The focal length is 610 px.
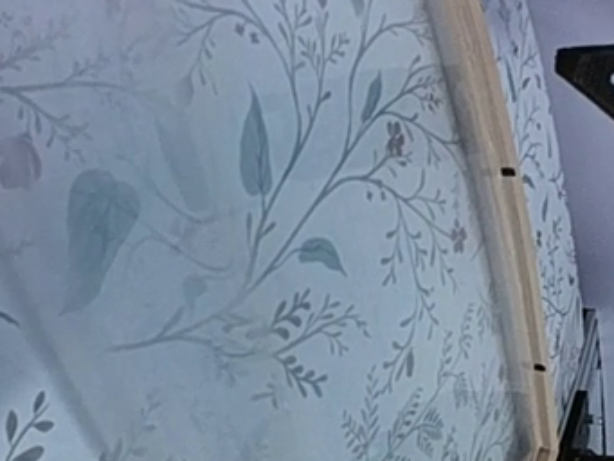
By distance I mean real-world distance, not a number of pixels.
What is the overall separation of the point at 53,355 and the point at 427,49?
0.230m

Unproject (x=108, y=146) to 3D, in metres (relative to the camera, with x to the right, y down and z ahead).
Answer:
(-0.046, -0.020, 0.136)

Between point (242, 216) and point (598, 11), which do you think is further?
point (598, 11)

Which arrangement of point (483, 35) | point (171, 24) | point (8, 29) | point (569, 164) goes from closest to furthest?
point (8, 29) → point (171, 24) → point (483, 35) → point (569, 164)

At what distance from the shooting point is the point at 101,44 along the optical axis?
0.444ft

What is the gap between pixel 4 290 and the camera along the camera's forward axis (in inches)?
4.43

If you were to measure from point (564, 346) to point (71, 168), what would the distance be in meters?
0.476

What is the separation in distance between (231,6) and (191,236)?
0.071 m

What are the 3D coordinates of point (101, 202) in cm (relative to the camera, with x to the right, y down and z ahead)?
(-4.6, -0.7, 13.4)

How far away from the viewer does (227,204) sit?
167 millimetres

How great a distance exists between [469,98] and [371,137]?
0.353 ft

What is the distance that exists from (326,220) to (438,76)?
129mm

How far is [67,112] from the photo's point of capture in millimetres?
127

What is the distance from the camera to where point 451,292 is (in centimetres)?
29.0

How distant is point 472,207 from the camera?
0.320 metres

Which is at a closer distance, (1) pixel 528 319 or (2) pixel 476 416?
(2) pixel 476 416

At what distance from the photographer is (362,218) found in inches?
8.88

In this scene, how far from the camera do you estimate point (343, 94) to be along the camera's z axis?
22.0cm

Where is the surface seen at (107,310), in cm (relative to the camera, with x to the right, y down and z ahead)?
(-4.5, 1.8, 13.3)

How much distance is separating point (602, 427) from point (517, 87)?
0.472 meters

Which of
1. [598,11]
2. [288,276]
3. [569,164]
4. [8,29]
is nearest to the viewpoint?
[8,29]

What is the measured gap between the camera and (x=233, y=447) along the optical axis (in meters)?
0.162
